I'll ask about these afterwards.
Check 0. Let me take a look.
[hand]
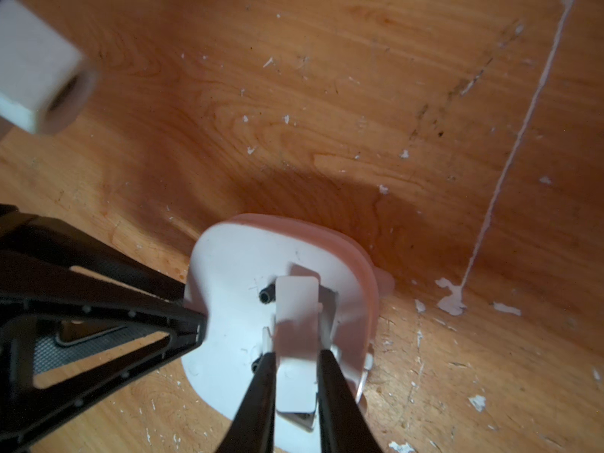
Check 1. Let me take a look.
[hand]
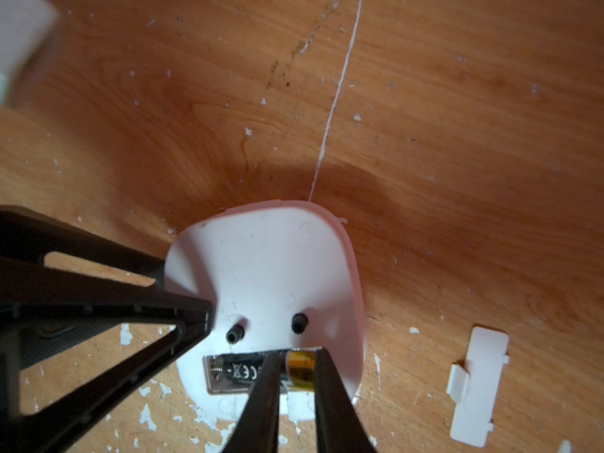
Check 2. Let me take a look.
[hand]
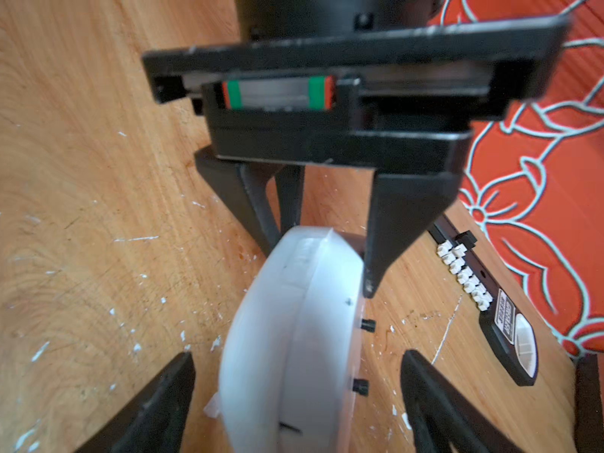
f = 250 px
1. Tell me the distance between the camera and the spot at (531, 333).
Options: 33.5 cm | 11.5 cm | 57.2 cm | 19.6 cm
33.5 cm
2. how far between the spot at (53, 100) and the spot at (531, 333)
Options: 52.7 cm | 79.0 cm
52.7 cm
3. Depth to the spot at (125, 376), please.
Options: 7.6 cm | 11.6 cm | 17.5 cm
11.6 cm
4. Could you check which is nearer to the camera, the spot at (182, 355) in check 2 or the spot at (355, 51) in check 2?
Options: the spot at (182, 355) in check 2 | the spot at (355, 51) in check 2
the spot at (355, 51) in check 2
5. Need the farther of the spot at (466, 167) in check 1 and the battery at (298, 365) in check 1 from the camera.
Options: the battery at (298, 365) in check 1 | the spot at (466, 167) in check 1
the spot at (466, 167) in check 1
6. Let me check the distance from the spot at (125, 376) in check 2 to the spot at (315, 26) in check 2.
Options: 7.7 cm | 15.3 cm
15.3 cm
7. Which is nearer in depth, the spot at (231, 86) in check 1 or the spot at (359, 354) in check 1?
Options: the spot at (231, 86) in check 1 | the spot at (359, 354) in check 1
the spot at (359, 354) in check 1
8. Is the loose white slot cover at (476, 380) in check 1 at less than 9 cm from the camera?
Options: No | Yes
No
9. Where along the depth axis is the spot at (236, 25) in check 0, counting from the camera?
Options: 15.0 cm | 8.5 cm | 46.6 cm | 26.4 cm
15.0 cm
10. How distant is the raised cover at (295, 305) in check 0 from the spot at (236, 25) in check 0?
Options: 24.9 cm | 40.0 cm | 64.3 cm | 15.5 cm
15.5 cm
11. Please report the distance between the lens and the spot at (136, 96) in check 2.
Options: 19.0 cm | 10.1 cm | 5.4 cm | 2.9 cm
19.0 cm
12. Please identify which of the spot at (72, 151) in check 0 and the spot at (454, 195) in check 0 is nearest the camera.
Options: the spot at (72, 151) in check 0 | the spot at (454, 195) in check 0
the spot at (454, 195) in check 0
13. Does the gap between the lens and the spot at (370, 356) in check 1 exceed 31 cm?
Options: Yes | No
No
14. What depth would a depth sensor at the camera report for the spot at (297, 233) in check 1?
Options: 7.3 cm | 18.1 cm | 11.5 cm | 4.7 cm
11.5 cm
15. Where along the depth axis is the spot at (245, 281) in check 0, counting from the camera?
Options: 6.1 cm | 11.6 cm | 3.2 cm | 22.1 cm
11.6 cm
